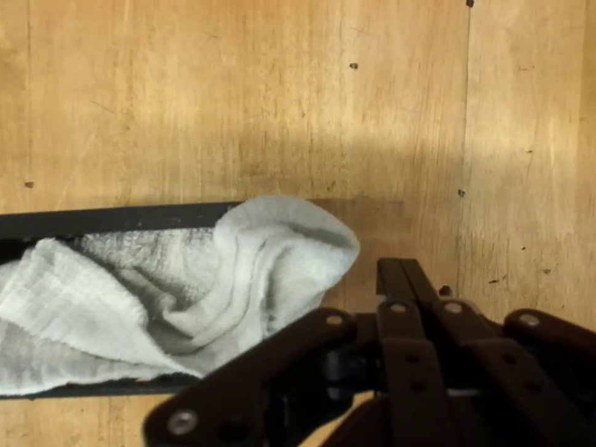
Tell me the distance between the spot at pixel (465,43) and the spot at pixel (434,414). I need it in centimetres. 28.8 centimetres
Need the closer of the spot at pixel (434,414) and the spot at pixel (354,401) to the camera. the spot at pixel (434,414)
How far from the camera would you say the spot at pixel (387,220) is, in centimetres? 31.3 centimetres
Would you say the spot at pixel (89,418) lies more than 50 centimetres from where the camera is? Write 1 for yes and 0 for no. 0
